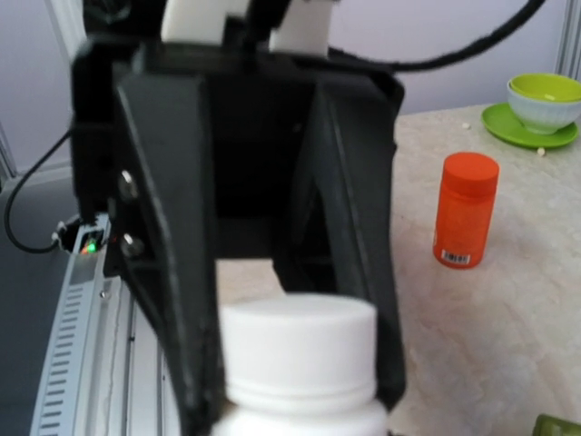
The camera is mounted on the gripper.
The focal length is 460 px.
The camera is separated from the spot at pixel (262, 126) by 12cm.
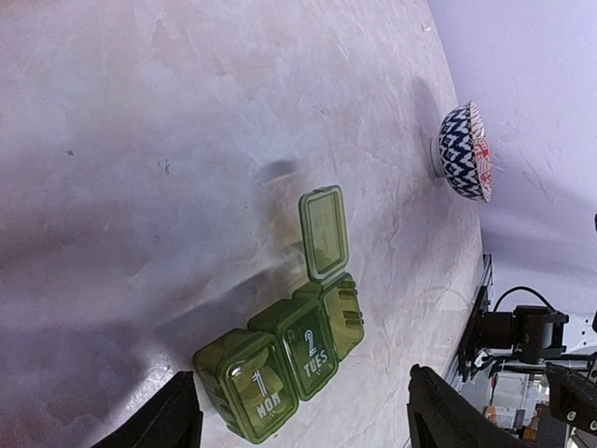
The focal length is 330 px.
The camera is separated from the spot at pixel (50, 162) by 8cm.
